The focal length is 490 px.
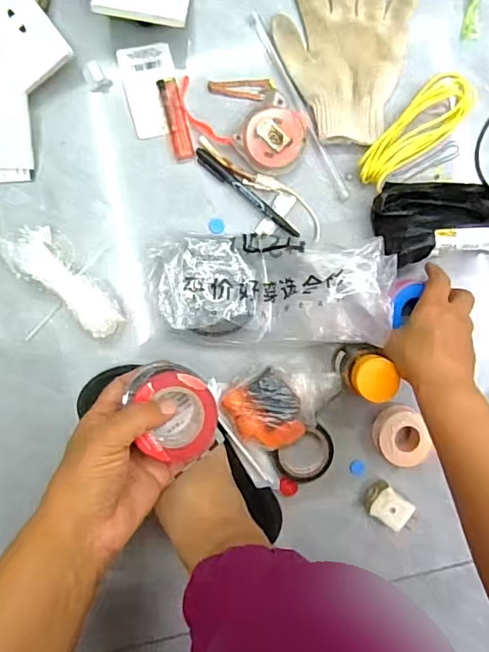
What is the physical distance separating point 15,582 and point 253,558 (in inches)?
5.63

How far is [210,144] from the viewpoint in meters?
0.515

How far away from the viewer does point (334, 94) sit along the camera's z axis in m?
0.517

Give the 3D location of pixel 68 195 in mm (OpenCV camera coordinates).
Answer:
(-189, -141, 521)

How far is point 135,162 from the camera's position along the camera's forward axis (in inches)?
20.48

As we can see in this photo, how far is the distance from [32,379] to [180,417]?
0.715ft

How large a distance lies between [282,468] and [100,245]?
0.314m

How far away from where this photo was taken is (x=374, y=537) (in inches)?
24.88

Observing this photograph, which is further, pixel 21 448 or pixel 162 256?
pixel 21 448

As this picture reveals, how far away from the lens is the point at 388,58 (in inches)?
20.28

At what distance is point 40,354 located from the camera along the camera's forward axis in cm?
53.5

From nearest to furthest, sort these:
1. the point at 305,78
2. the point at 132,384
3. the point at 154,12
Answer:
the point at 132,384, the point at 154,12, the point at 305,78

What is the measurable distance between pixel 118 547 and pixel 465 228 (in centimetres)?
42.9

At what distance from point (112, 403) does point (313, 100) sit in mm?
371

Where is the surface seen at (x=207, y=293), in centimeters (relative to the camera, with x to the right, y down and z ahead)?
(-3.8, -3.4, 50.1)

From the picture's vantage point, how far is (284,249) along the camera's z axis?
20.07 inches

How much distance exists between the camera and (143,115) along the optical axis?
1.668 feet

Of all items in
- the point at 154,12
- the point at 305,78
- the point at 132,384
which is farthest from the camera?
the point at 305,78

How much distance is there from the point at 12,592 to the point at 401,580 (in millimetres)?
462

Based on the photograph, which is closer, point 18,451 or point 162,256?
point 162,256

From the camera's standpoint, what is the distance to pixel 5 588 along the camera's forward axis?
303 millimetres

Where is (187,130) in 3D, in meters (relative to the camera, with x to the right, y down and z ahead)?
(-0.061, -0.208, 0.511)

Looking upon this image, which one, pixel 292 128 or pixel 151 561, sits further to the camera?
pixel 151 561
